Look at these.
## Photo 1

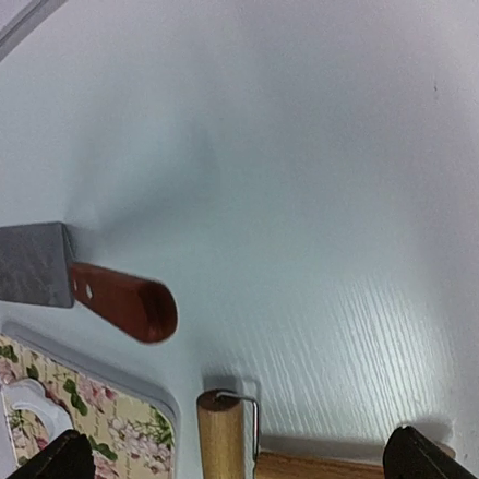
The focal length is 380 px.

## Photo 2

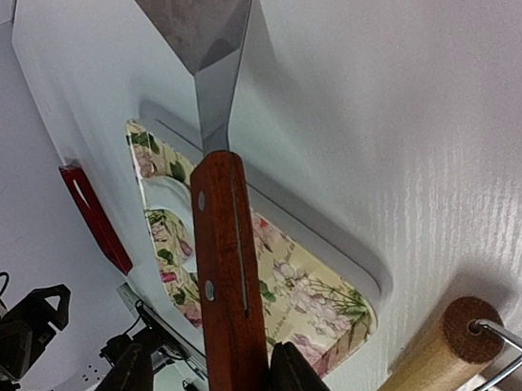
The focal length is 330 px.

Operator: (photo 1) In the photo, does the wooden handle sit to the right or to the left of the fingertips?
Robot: Left
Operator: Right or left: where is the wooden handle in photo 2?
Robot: Right
